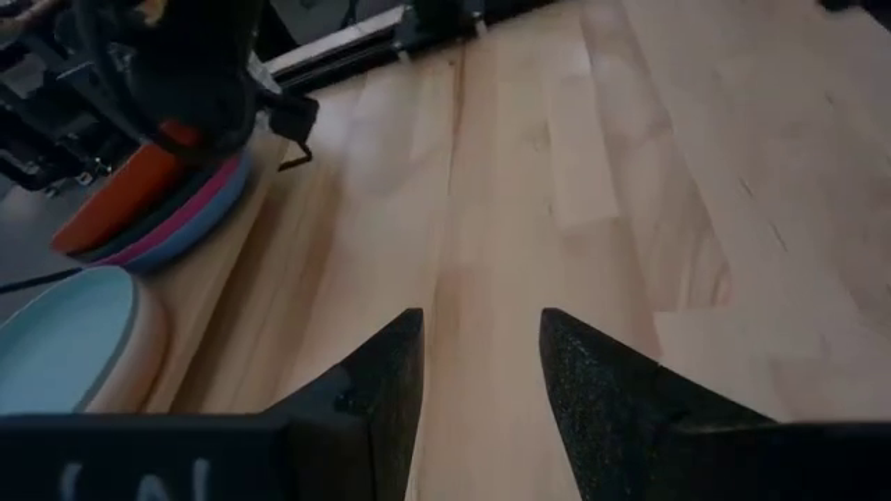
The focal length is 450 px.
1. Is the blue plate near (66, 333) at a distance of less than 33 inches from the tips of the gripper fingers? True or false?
true
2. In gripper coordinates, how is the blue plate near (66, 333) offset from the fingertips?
12.9 inches left / 5.1 inches down / 8.9 inches forward
